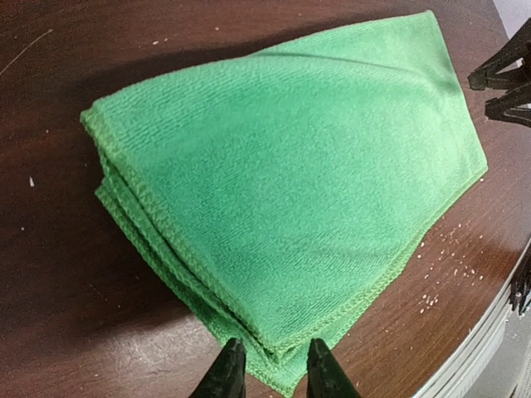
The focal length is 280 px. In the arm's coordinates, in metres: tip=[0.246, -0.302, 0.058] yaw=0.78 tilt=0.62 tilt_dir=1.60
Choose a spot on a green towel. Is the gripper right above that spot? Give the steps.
Green towel: at (279, 178)
Where the gripper would land: (253, 330)
Offset right in the picture ≈ 0.015 m
Offset up in the picture ≈ 0.067 m
Picture right, in the arm's axes = (cos(yaw), sin(yaw)) = (cos(0.78), sin(0.78)) = (0.711, 0.703)
Picture up, in the arm's axes = (-sin(yaw), cos(yaw)) = (-0.703, 0.711)
Move = offset right × picture right + offset up × picture up = 0.015 × (0.711, 0.703) + 0.067 × (-0.703, 0.711) = (-0.036, 0.058) m
Target = tip + move = (0.246, -0.302) + (-0.036, 0.058) = (0.210, -0.244) m
Length of the move = √((-0.036)² + 0.058²) = 0.068 m
Lined up (within 0.02 m)? 0.068 ≥ 0.02, so no
